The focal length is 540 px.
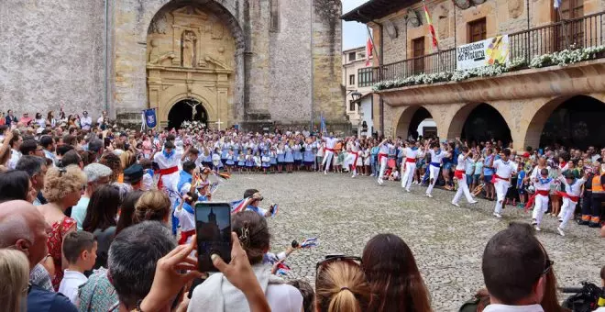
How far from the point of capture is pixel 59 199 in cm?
462

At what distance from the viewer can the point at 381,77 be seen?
26.8 m

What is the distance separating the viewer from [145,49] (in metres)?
29.6

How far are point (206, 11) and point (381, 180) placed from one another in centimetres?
1729

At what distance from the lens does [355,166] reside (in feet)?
82.8

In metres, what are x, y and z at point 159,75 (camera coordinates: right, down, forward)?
(-8.27, -4.62, 31.03)

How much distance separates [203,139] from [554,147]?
14.7 metres

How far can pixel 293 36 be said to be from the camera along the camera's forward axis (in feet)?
114

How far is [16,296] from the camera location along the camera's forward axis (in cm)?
212

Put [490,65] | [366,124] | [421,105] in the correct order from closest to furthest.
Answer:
[490,65] → [421,105] → [366,124]

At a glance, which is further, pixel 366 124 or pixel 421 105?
pixel 366 124

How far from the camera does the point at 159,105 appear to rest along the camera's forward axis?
103 ft

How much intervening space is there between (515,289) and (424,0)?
2271 cm

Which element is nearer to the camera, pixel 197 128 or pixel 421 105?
pixel 421 105

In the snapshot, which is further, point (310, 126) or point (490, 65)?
point (310, 126)

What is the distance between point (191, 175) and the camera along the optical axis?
383 inches

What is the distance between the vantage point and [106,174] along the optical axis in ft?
19.0

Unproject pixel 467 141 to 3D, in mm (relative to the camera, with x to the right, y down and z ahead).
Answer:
(7214, -623, 23609)

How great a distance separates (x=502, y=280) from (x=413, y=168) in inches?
658

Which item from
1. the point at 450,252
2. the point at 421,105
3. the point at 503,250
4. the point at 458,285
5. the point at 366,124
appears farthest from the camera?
the point at 366,124

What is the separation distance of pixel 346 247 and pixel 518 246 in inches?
300

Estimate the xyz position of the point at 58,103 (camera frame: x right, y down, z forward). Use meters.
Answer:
(-12.64, -2.73, 27.86)

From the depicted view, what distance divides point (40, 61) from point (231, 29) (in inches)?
432
